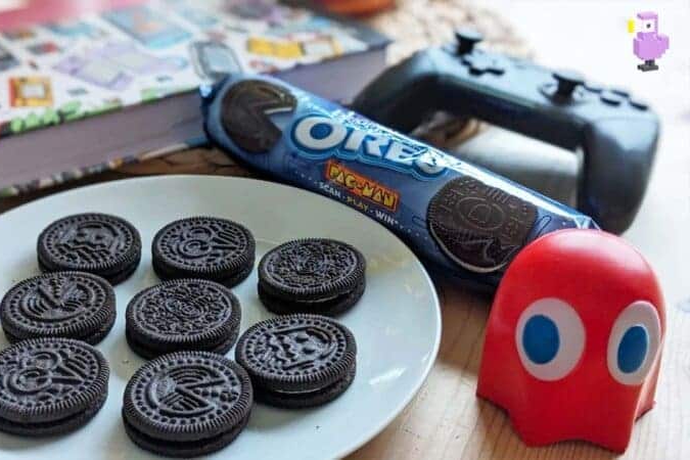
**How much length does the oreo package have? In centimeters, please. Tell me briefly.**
About 18.0 cm.

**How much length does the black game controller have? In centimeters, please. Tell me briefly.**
About 12.9 cm.

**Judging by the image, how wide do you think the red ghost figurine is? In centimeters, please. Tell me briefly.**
Approximately 6.4 cm.

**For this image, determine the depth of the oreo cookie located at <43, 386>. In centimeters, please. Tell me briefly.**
Depth: 55.1 cm.

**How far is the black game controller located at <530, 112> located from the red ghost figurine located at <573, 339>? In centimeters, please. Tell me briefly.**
Somewhere around 18.6 cm.

